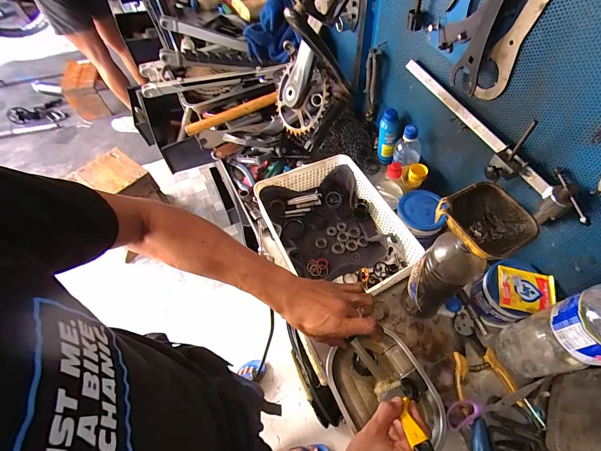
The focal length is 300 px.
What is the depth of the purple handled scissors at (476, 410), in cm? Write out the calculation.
Edges: (448, 419), (549, 384)
Physical size across the view ≈ 18.4 cm
Size in the image = √((549 − 448)² + (419 − 384)²) = 107 px
Distance = focal length × physical size / size in the image = 300 × 18.4 / 107 = 51.6 cm
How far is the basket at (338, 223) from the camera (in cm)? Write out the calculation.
Edges: (281, 173), (377, 293)
Physical size across the view ≈ 33.4 cm
Size in the image = √((377 − 281)² + (293 − 173)²) = 154 px
Distance = focal length × physical size / size in the image = 300 × 33.4 / 154 = 65.1 cm
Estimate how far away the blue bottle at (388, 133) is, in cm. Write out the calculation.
Edges: (391, 108), (385, 165)
Physical size across the view ≈ 14.5 cm
Size in the image = √((391 − 385)² + (165 − 108)²) = 57 px
Distance = focal length × physical size / size in the image = 300 × 14.5 / 57 = 76.3 cm
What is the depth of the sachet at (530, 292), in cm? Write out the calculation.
Edges: (498, 289), (556, 290)
Physical size across the view ≈ 10.4 cm
Size in the image = √((556 − 498)² + (290 − 289)²) = 58 px
Distance = focal length × physical size / size in the image = 300 × 10.4 / 58 = 53.8 cm
